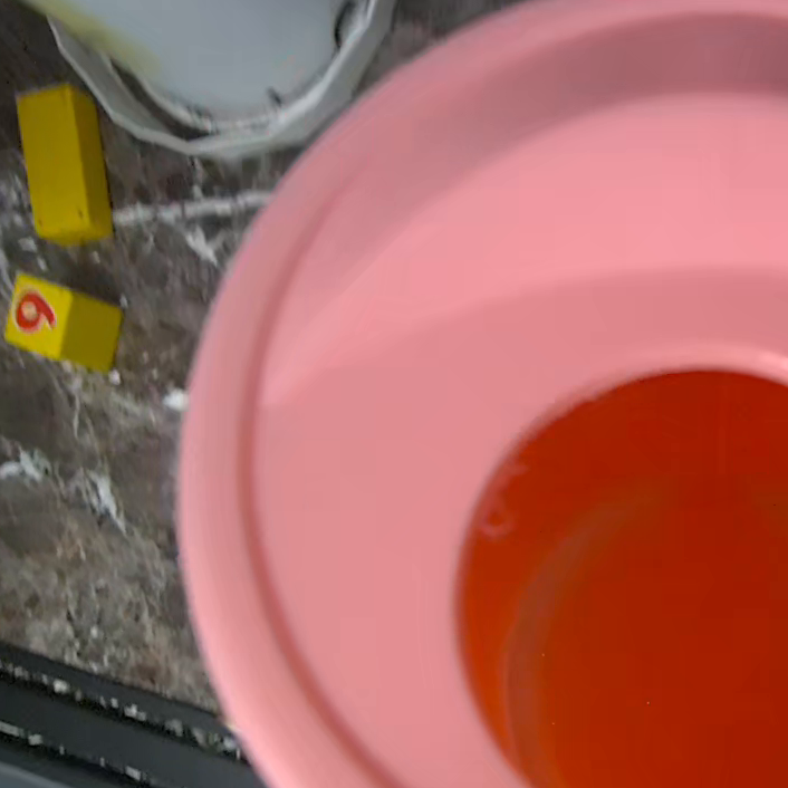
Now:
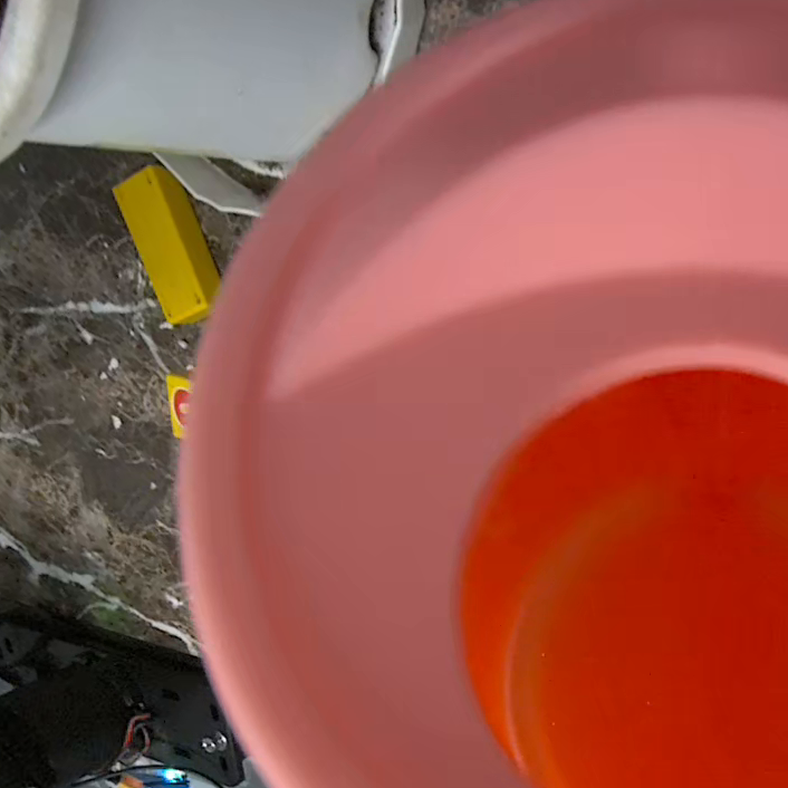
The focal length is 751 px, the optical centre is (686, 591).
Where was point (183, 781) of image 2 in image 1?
out of view
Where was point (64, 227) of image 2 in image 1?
out of view
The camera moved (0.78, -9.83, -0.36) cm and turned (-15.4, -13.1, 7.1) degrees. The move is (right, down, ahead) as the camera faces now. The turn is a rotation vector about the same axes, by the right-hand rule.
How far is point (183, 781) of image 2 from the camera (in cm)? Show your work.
Match in image 1: out of view, so can't triangulate
Depth by eye ≈ 50.7 cm
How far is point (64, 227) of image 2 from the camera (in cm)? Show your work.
Match in image 1: out of view, so can't triangulate
Depth by eye ≈ 39.2 cm
